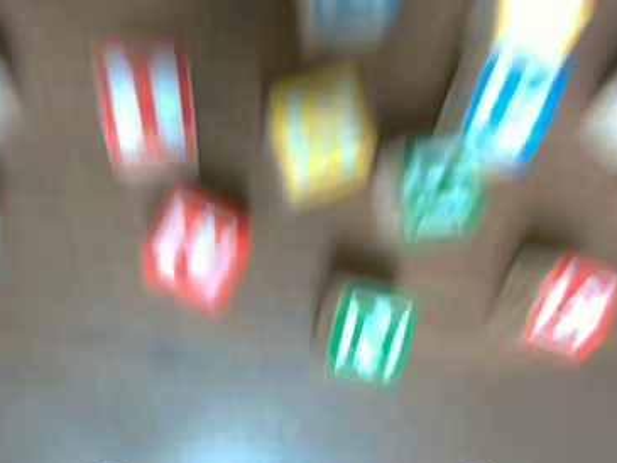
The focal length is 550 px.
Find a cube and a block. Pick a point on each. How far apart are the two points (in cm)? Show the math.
Cube: at (322, 127), depth ≈ 17.7 cm
Block: at (141, 66), depth ≈ 16.9 cm
Difference across the image ≈ 5.9 cm
Depth difference = 17.7 − 16.9 = 0.8 cm
Distance = √(difference across the image² + depth difference²) = √(5.9² + 0.8²) = 6.0 cm
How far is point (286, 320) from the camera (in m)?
0.218
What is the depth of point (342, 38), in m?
0.202
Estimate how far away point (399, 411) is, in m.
0.230
